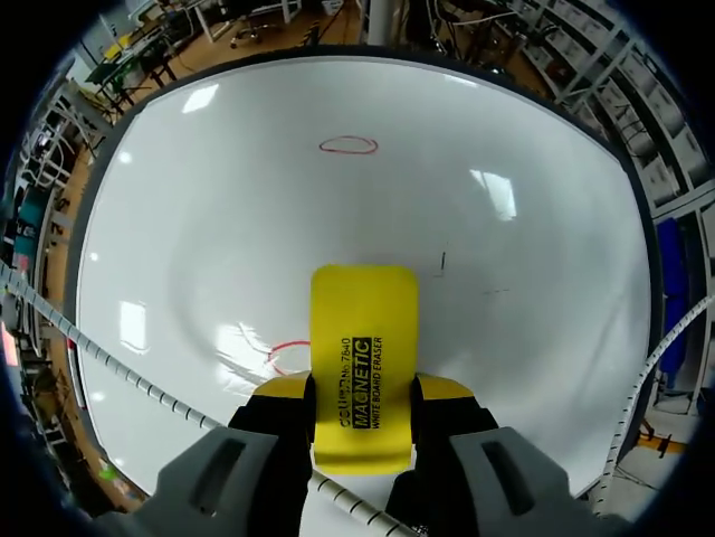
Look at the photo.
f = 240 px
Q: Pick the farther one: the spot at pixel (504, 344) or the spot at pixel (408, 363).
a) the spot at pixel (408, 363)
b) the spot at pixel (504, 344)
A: b
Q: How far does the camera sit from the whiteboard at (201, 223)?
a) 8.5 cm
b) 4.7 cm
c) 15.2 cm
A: c
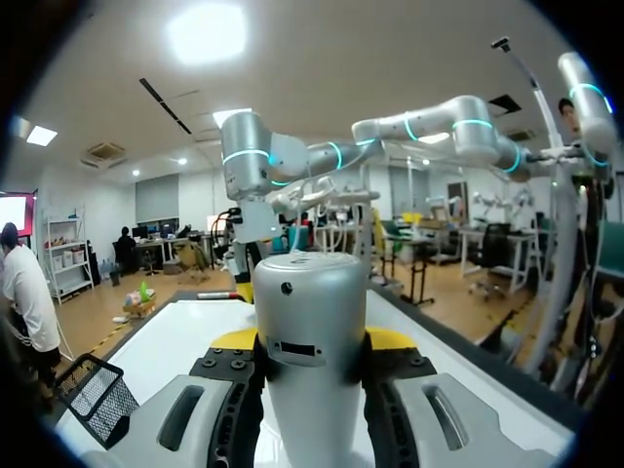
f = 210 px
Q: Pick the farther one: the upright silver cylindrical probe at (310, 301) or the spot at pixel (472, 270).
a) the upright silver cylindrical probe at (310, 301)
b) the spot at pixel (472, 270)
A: b
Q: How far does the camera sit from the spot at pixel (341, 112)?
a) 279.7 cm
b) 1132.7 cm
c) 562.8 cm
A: a
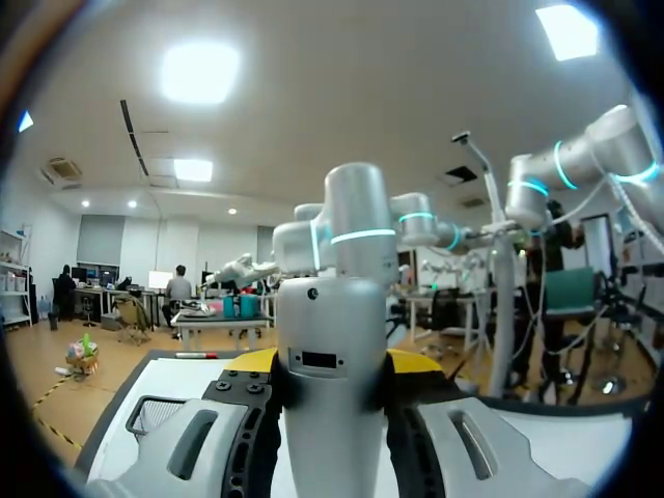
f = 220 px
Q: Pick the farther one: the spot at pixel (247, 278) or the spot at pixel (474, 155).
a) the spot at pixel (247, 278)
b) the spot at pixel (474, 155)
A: a
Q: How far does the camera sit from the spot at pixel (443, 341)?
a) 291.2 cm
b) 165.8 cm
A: a
